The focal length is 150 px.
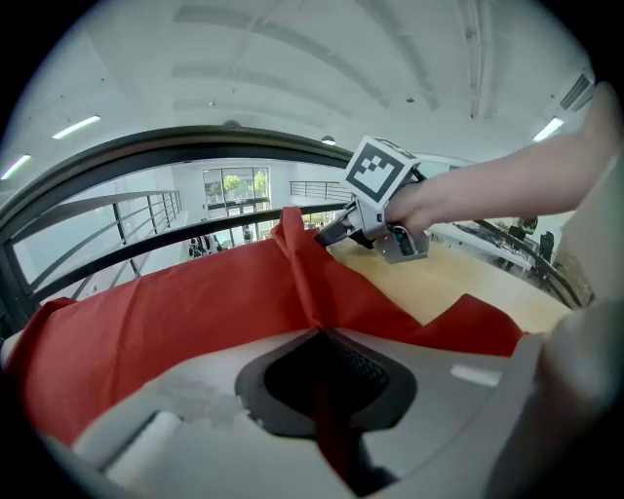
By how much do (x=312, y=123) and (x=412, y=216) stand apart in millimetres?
6673

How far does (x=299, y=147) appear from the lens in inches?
14.74

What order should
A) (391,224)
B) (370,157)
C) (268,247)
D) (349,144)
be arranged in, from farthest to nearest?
1. (349,144)
2. (268,247)
3. (391,224)
4. (370,157)

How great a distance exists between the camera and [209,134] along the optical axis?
8.43 inches

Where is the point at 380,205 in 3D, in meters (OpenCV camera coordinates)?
(0.075, -0.060, 0.164)

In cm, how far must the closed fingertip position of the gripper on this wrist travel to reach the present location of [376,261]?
16.1

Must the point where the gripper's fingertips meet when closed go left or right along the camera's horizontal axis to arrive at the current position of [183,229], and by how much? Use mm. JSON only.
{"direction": "left", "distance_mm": 335}

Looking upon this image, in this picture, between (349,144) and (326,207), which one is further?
(349,144)

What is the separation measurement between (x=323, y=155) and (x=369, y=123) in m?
5.702

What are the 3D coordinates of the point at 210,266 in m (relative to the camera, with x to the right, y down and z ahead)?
(-0.165, 0.017, 0.197)

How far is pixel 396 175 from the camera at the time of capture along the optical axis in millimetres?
141

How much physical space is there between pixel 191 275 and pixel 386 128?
5964mm

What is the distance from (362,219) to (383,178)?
62mm

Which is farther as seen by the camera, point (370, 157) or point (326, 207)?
point (326, 207)

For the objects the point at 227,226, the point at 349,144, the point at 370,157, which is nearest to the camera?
the point at 370,157

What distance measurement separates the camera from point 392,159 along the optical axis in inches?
5.41

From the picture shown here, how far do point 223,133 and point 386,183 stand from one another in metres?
0.345

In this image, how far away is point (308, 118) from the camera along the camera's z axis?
13.874 feet

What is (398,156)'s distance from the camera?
0.133m

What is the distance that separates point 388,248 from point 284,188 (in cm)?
823.8

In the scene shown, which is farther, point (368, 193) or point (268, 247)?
point (268, 247)

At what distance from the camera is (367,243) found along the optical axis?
25.5 centimetres

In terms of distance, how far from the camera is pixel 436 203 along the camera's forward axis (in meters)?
0.145

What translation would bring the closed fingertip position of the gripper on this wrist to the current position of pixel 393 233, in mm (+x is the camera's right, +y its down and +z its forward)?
(97, -84, 82)

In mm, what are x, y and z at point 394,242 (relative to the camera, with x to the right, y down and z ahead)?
(110, -19, 198)

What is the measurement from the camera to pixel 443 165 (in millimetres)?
3927
